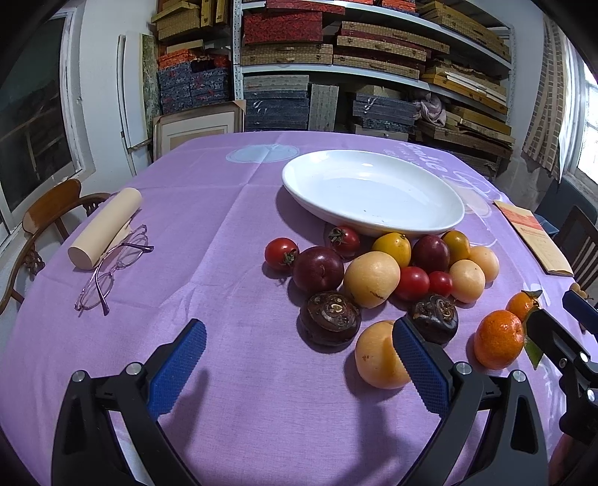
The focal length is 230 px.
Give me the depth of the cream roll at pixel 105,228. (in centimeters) Roughly 21.6 centimeters.
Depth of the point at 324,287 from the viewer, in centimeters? Maybe 16.8 centimeters.
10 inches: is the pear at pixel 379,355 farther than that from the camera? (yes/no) No
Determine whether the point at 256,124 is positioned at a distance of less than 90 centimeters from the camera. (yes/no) No
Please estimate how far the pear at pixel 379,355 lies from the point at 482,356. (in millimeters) Roughly 97 millimeters.
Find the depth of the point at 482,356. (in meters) Maybe 0.121 meters.
